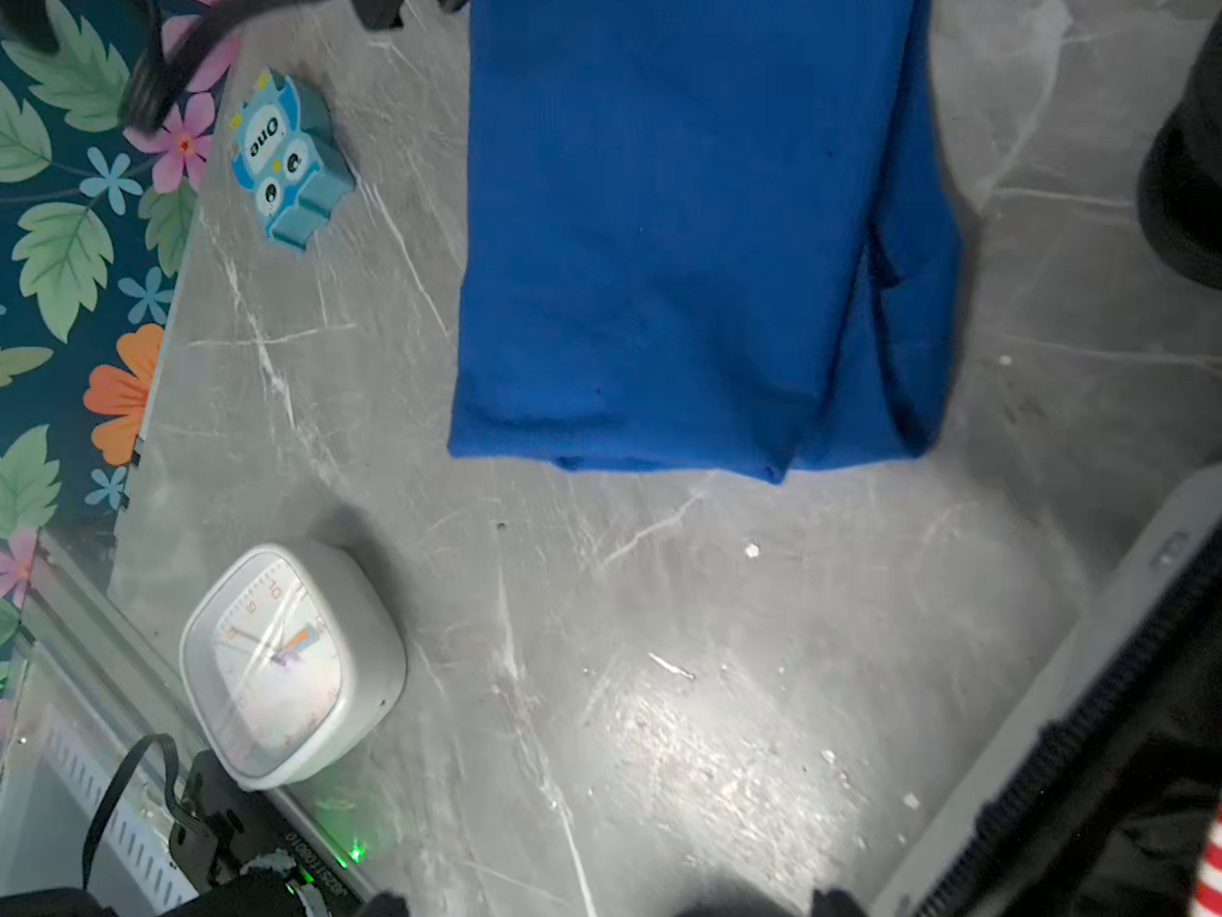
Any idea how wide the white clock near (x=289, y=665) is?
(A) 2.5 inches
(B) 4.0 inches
(B)
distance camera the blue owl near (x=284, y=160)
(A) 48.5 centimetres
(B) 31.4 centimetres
(B)
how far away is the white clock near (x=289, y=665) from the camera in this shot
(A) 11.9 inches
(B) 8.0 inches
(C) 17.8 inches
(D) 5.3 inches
(A)
